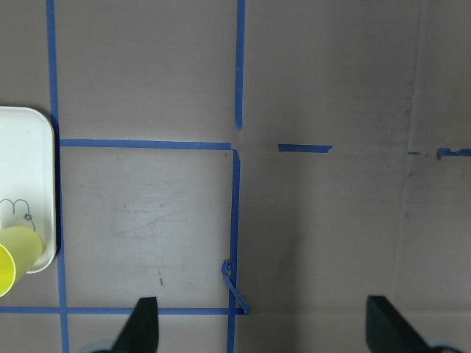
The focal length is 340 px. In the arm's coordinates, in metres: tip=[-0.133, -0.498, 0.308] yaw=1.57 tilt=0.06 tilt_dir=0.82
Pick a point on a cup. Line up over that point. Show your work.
Cup: at (22, 246)
Going straight down, the gripper lands at: (237, 187)
Offset right in the image ≈ -0.265 m
Offset up in the image ≈ -0.061 m
Image right, in the arm's axes = (cos(yaw), sin(yaw)) = (cos(1.57), sin(1.57)) = (0.001, 1.000)
Image up, in the arm's axes = (-sin(yaw), cos(yaw)) = (-1.000, 0.001)
Move = offset right × image right + offset up × image up = -0.265 × (0.001, 1.000) + (-0.061) × (-1.000, 0.001) = (0.061, -0.265) m
New position = tip + move = (-0.133, -0.498) + (0.061, -0.265) = (-0.072, -0.763) m
Distance to move = √(0.061² + (-0.265)²) = 0.272 m
Lined up already (within 0.02 m)? 0.272 ≥ 0.02, so no
